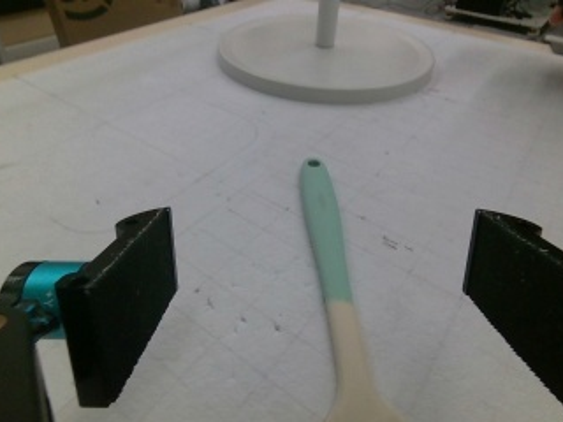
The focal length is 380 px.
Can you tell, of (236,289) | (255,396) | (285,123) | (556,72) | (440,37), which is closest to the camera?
(255,396)

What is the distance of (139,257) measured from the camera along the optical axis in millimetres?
84

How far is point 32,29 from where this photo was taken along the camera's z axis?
219.0cm

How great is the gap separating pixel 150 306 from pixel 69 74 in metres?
0.323

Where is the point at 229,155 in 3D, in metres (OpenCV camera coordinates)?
(-0.033, -0.036, 0.246)

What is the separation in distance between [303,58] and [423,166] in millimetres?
168

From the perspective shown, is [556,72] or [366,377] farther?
[556,72]

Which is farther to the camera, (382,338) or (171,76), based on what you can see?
(171,76)

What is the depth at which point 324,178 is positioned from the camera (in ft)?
0.717

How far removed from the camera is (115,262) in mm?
74

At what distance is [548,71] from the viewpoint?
37.5cm

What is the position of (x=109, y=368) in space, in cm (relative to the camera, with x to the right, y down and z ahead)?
(-3.1, 2.9, 7.0)

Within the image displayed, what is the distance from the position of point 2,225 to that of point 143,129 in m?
0.109

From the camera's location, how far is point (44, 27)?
2.234 metres

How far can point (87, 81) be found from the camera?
32.4 cm

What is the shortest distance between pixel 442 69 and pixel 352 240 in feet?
0.863

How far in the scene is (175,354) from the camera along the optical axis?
144 mm

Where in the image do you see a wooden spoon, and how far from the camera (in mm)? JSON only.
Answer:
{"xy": [329, 255], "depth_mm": 179}
